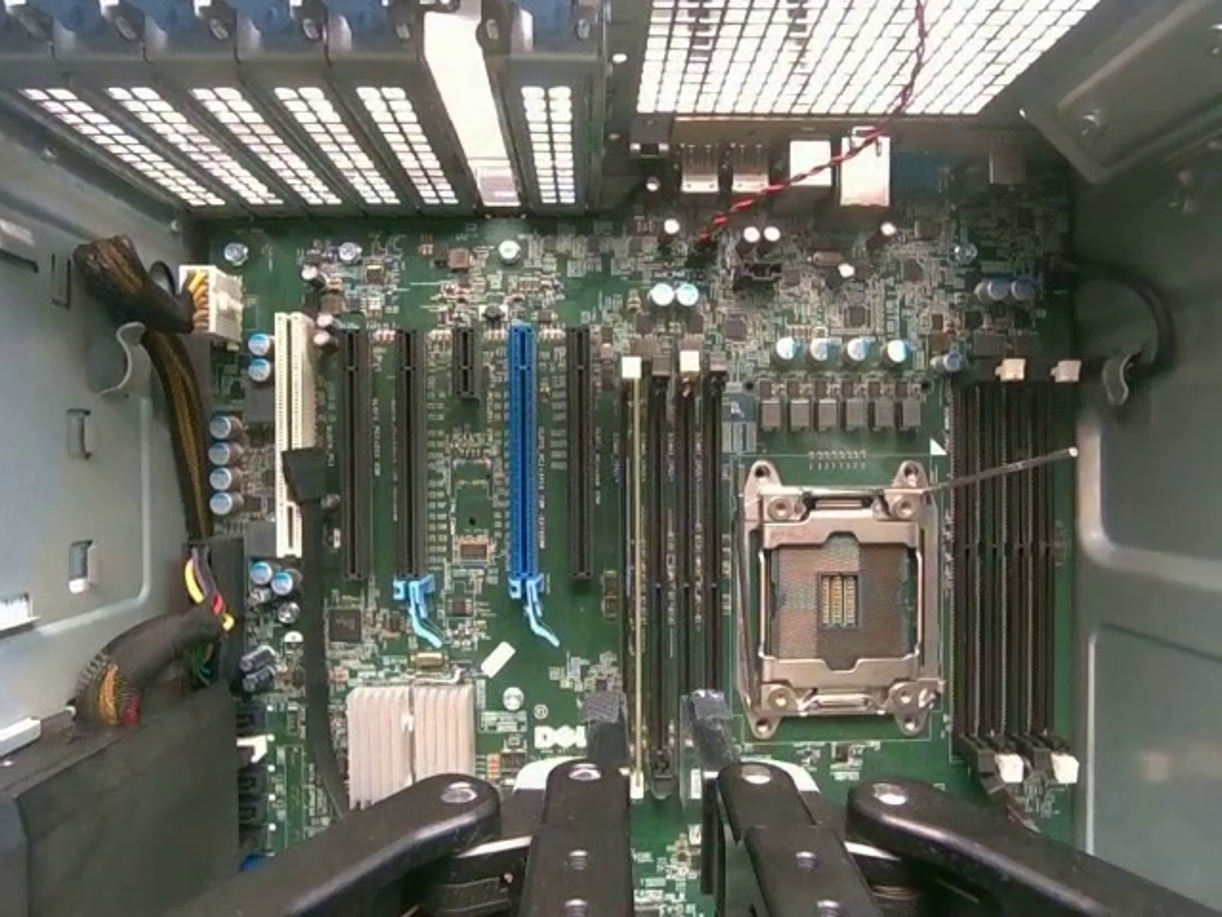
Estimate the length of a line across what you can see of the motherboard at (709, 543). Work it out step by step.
True size ≈ 30.8 cm
Edge pixels: (251, 587), (1072, 510)
Apparent size = √((1072 − 251)² + (587 − 510)²) = 825 px
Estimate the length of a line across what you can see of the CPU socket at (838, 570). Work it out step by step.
True size ≈ 8.4 cm
Edge pixels: (837, 489), (840, 716)
Apparent size = √((840 − 837)² + (716 − 489)²) = 227 px
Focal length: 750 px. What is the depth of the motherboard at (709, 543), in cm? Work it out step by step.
Distance from the camera = focal length × true size / apparent size = 750 × 30.8 / 825 = 28.0 cm
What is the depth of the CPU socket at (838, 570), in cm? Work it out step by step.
Distance from the camera = focal length × true size / apparent size = 750 × 8.4 / 227 = 27.8 cm
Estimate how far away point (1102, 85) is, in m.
0.20
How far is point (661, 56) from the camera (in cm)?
20.6
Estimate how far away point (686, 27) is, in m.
0.19
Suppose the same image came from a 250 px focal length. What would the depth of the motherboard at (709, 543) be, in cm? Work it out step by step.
Distance from the camera = focal length × true size / apparent size = 250 × 30.8 / 825 = 9.3 cm
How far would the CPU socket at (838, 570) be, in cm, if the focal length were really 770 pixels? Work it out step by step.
Distance from the camera = focal length × true size / apparent size = 770 × 8.4 / 227 = 28.5 cm
